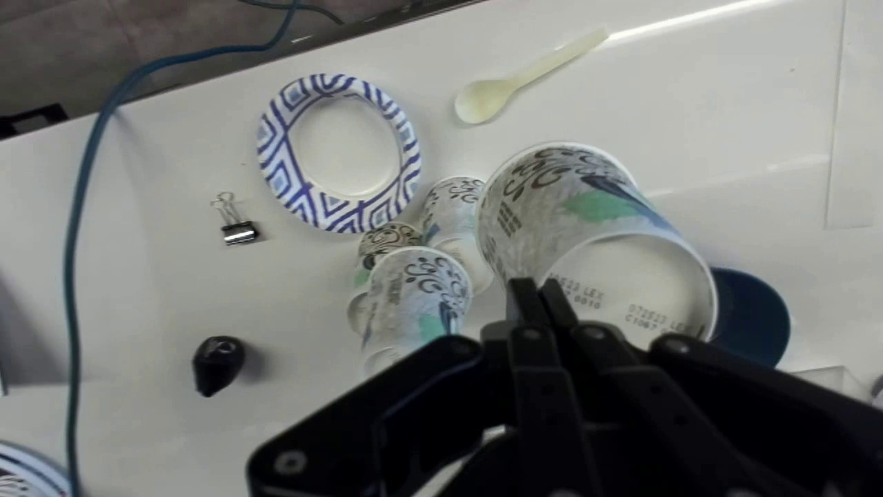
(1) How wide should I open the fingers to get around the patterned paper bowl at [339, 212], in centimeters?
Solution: 15.2cm
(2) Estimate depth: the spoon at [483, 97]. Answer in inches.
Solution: 18.2in
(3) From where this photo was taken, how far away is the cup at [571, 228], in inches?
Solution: 6.8in
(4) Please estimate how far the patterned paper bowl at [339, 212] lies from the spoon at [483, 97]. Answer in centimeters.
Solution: 18.1cm
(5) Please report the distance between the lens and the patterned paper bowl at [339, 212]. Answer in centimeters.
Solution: 51.1cm
